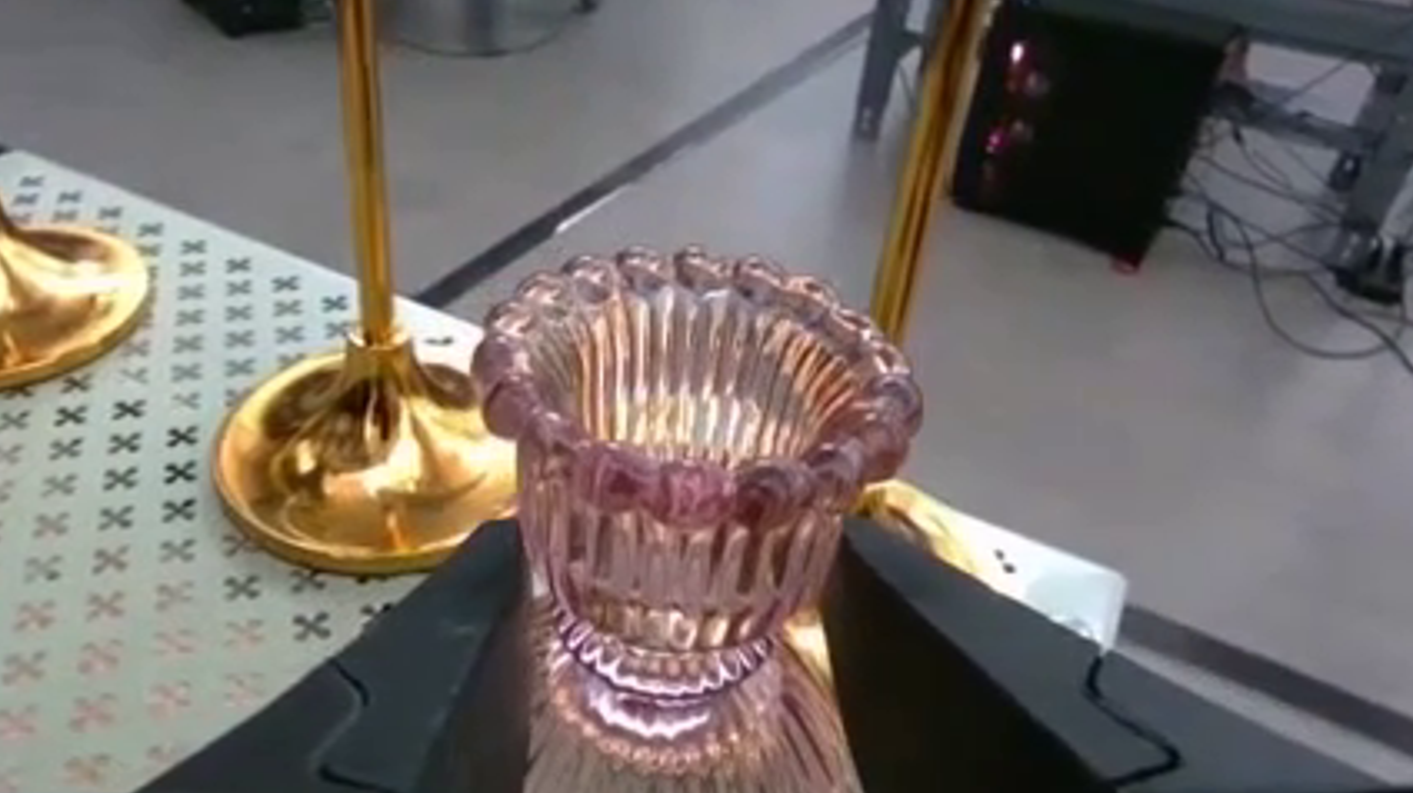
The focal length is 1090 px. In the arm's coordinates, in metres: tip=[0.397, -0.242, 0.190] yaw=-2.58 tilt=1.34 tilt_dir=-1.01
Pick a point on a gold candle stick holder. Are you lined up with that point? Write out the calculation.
Gold candle stick holder: pixel (8, 301)
Going straight down, the gripper lands at: (698, 668)
Gap right in the image ≈ -0.140 m
Gap up in the image ≈ 0.126 m
Image right, in the arm's axes = (cos(yaw), sin(yaw)) = (cos(-2.58), sin(-2.58)) = (-0.846, -0.533)
Image up, in the arm's axes = (-sin(yaw), cos(yaw)) = (0.533, -0.846)
Move = gap right × image right + gap up × image up = -0.140 × (-0.846, -0.533) + 0.126 × (0.533, -0.846) = (0.186, -0.032) m
Target = tip + move = (0.397, -0.242) + (0.186, -0.032) = (0.583, -0.274) m
Distance to move = √(0.186² + (-0.032)²) = 0.189 m
Lined up (within 0.02 m)? 0.189 ≥ 0.02, so no
